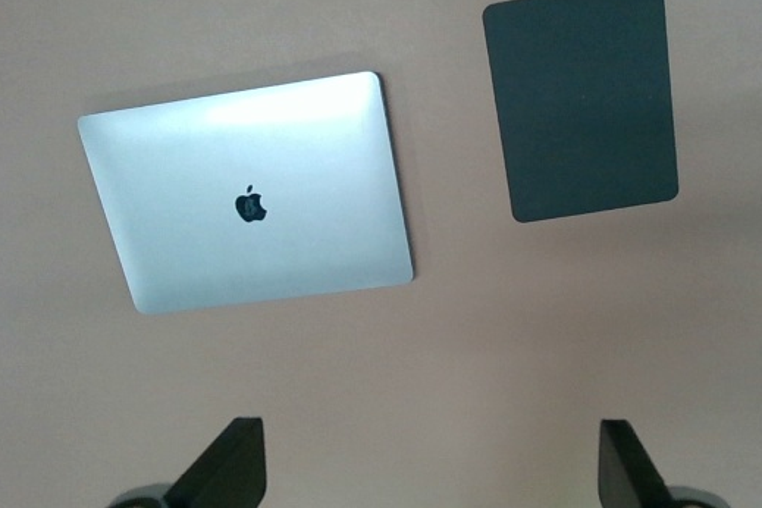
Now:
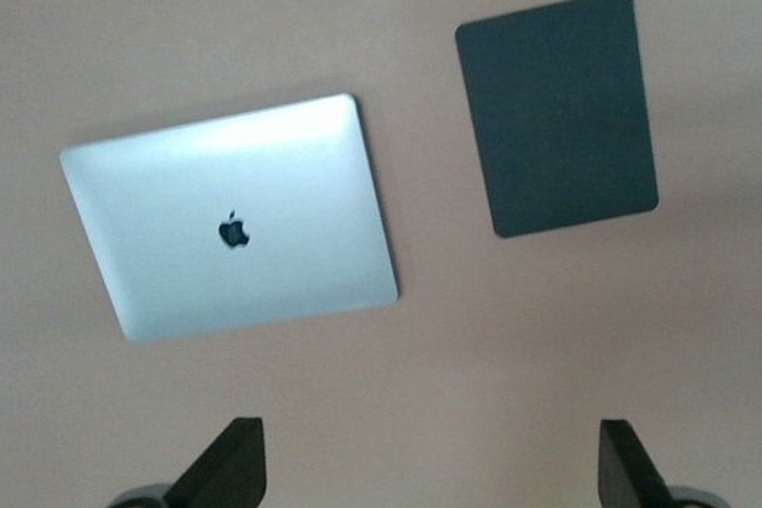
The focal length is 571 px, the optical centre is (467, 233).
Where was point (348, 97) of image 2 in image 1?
[372, 74]
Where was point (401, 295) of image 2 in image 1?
[416, 276]
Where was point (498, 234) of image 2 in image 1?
[516, 218]
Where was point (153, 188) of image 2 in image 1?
[171, 159]
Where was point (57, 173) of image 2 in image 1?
[74, 140]
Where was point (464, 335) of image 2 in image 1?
[477, 319]
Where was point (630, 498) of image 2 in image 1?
on the gripper
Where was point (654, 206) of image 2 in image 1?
[673, 195]
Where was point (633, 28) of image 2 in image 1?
[661, 16]
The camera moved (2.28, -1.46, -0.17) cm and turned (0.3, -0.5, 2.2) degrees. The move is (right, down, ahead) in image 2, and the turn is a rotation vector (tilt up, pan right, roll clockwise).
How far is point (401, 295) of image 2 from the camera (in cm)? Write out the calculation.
Match in image 1: (416, 276)
Lens distortion: small
With the camera's turn undone = (416, 276) rotated by (-0.3, 0.5, -2.2) degrees = (423, 281)
Disparity in x = 423 − 401 = 22 px
Pixels from centre = 423 − 467 = -44 px
Depth = (focal length × move right − pixels from centre × move ahead) / disparity = (571 × 2.28 − (-44) × (-0.17)) / 22 = (1301.88 − 7.48) / 22 = 1294.4 / 22 = 58.8 cm
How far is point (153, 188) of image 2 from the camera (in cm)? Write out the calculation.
Match in image 1: (171, 159)
Lens distortion: small
With the camera's turn undone = (171, 159) rotated by (-0.3, 0.5, -2.2) degrees = (175, 174)
Disparity in x = 175 − 153 = 22 px
Pixels from centre = 175 − 467 = -292 px
Depth = (focal length × move right − pixels from centre × move ahead) / disparity = (571 × 2.28 − (-292) × (-0.17)) / 22 = (1301.88 − 49.64) / 22 = 1252.24 / 22 = 56.9 cm
